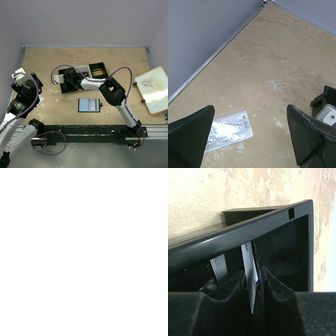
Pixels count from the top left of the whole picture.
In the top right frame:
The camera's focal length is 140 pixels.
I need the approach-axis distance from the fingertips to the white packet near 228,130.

~75 mm

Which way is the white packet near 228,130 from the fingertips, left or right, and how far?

71 mm to the left

